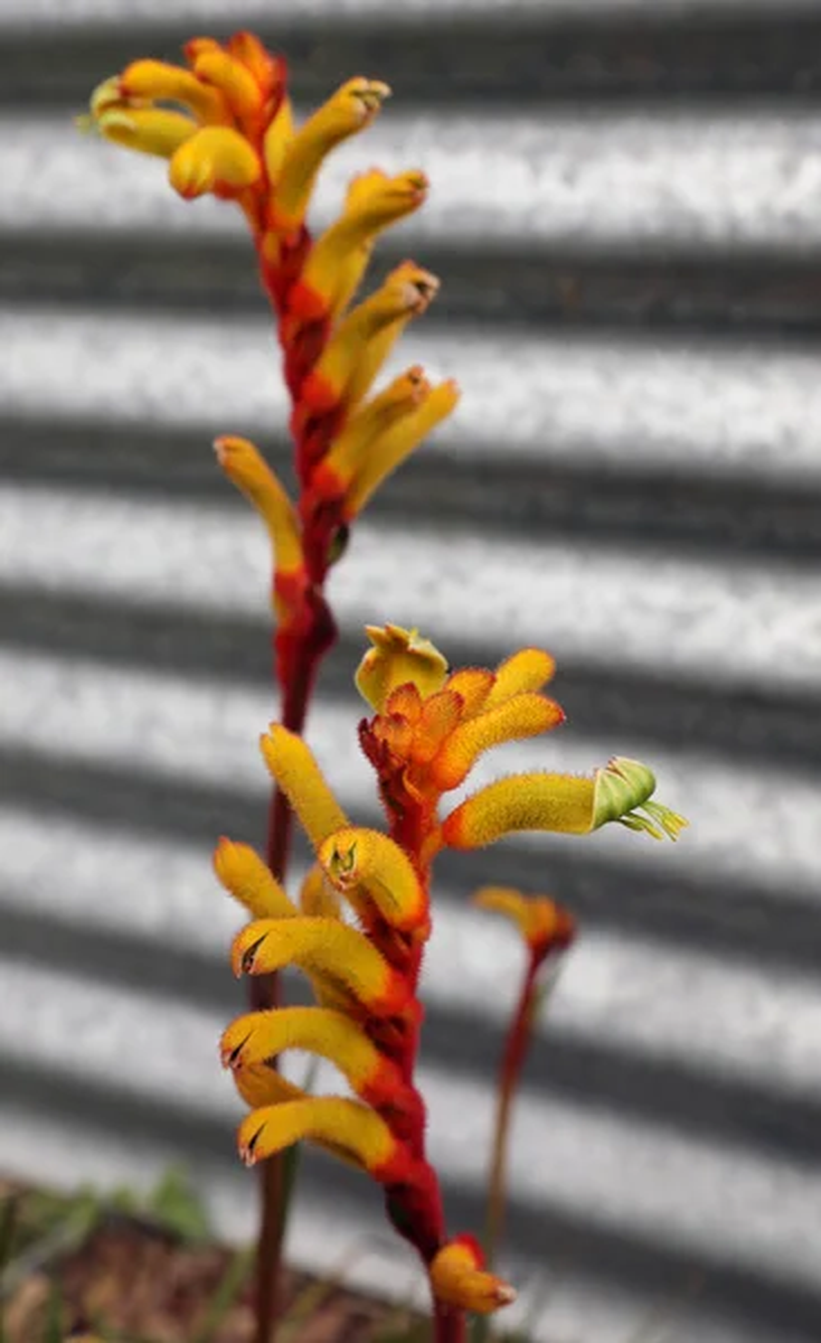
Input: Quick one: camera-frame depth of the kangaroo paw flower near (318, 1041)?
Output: The kangaroo paw flower near (318, 1041) has a depth from the camera of 0.415 m.
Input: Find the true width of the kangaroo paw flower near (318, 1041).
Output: The true width of the kangaroo paw flower near (318, 1041) is 0.009 m.
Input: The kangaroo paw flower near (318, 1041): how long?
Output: The longest side of the kangaroo paw flower near (318, 1041) is approximately 0.035 m.
